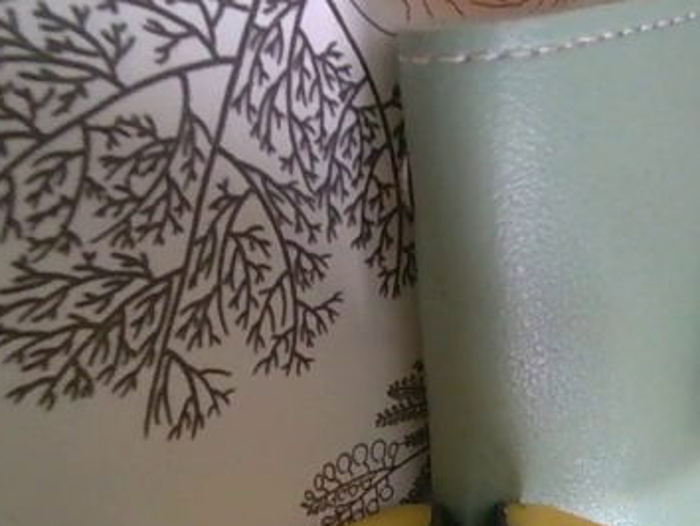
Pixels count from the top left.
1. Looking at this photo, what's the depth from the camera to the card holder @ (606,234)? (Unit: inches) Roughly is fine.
It's 3 inches away.
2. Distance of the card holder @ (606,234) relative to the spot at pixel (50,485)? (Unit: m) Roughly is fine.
I get 0.06 metres.
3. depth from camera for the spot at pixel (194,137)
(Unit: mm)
The camera is 68 millimetres from the spot at pixel (194,137).
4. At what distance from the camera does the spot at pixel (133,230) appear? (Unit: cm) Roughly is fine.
7 centimetres, roughly.
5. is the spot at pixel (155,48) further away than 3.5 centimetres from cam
yes
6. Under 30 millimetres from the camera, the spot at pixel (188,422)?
no
